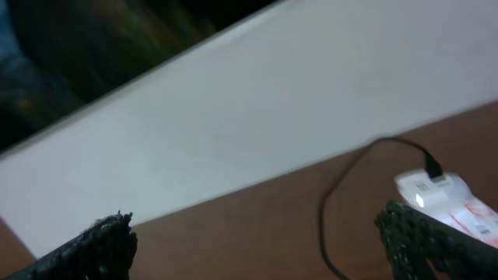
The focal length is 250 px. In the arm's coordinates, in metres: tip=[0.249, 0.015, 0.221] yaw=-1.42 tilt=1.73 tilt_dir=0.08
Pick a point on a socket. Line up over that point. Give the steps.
Socket: pixel (447, 203)
Going straight down, the gripper lands: below the picture
Gap right in the picture ≈ 0.179 m
Gap up in the picture ≈ 0.189 m
Picture right, in the arm's axes = (cos(yaw), sin(yaw)) = (cos(-1.42), sin(-1.42)) = (0.150, -0.989)
Picture up, in the arm's axes = (-sin(yaw), cos(yaw)) = (0.989, 0.150)
Move = gap right · picture right + gap up · picture up = 0.179 · (0.150, -0.989) + 0.189 · (0.989, 0.150) = (0.214, -0.149) m
Goal = tip + move = (0.249, 0.015) + (0.214, -0.149) = (0.463, -0.134) m
Distance to move = √(0.214² + (-0.149)²) = 0.261 m
Already lined up (within 0.02 m)? 0.261 ≥ 0.02, so no
